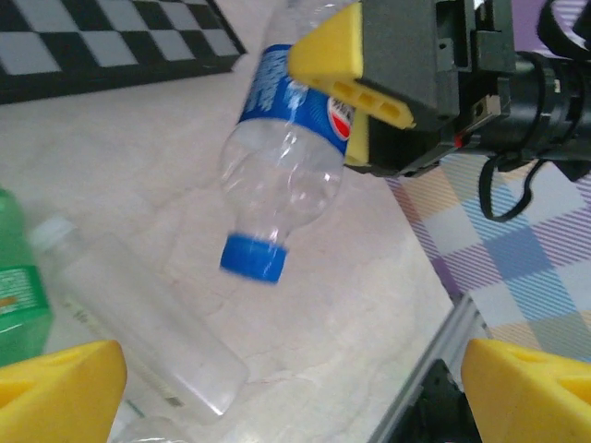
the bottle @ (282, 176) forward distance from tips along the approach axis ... 9.1 centimeters
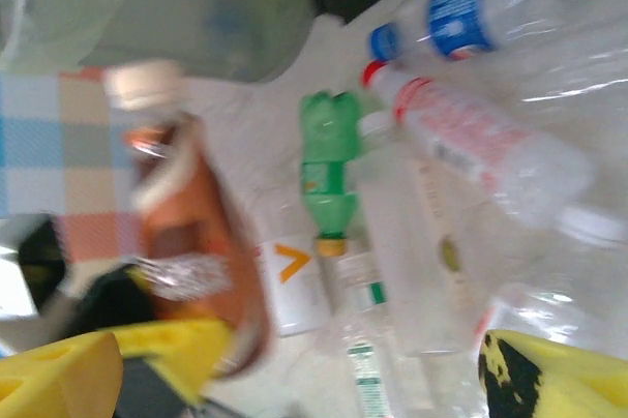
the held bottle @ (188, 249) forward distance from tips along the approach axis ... 9.3 centimeters
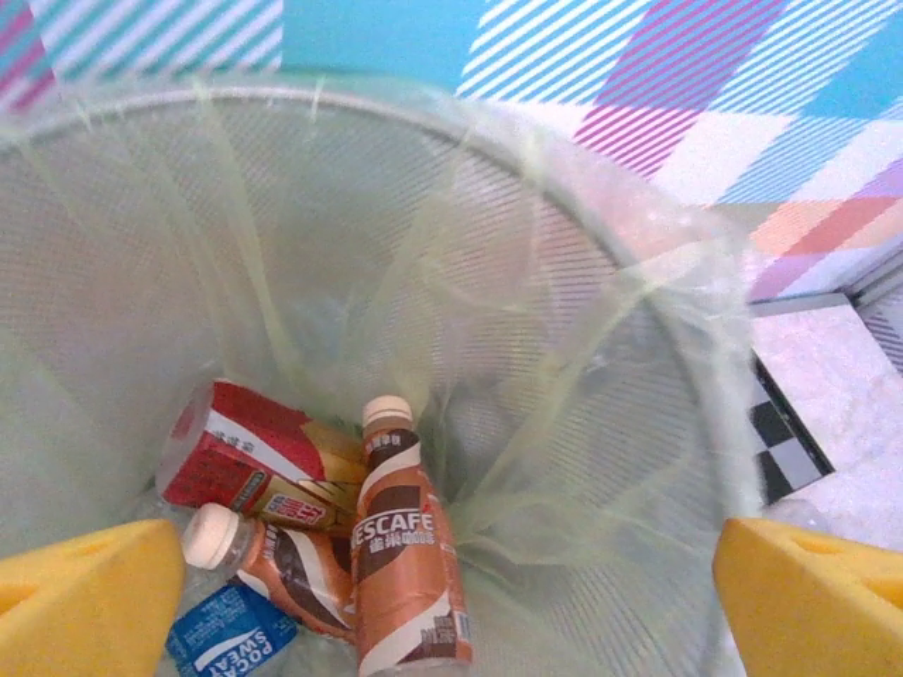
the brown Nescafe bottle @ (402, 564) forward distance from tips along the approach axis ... 13.2 centimeters
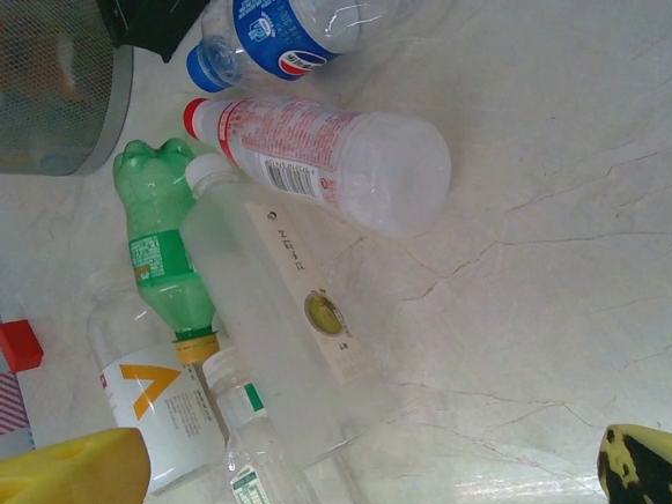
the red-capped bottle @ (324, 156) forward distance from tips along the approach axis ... 14.8 centimeters
